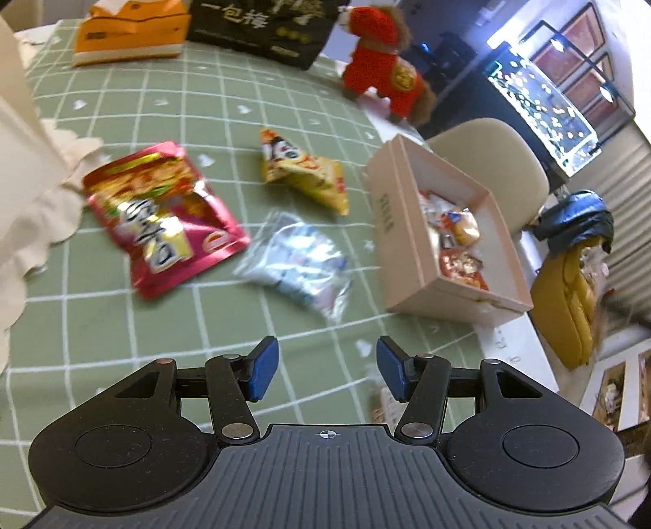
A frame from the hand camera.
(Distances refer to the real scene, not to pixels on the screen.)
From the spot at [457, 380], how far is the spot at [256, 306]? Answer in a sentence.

The Euclidean distance from the spot at [457, 380] to the spot at [256, 306] measures 0.161 m.

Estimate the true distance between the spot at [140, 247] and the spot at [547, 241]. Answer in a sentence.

Taking depth into account, the spot at [140, 247] and the spot at [547, 241] are 1.943 m apart.

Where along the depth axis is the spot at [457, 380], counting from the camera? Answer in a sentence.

The camera is separated from the spot at [457, 380] by 0.090 m.

